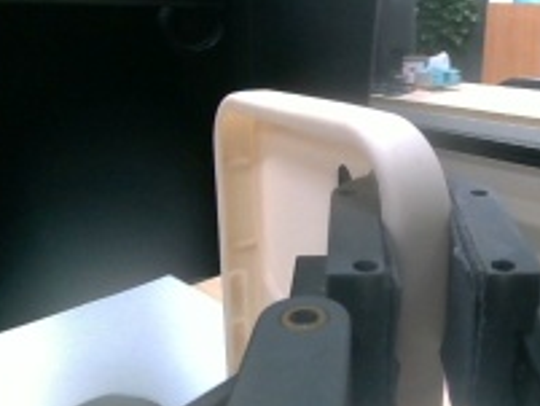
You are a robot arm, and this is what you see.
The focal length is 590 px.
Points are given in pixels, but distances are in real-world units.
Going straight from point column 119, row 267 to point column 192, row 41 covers 0.64 m.
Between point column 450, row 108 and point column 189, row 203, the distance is 0.79 m.
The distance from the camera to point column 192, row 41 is 1.64 m.
